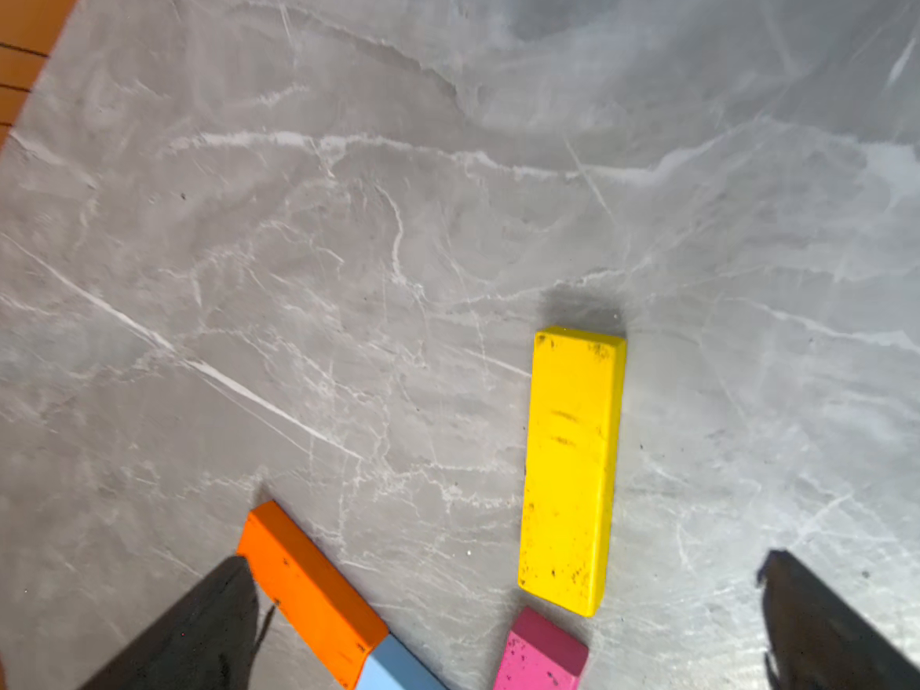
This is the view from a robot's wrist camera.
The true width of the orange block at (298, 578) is 3.3 centimeters.
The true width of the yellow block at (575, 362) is 3.1 centimeters.
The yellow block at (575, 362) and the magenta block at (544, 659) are 10.5 centimeters apart.
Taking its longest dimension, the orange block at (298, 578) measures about 8.6 centimeters.
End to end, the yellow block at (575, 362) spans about 9.3 centimeters.
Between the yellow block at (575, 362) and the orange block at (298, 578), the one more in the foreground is the yellow block.
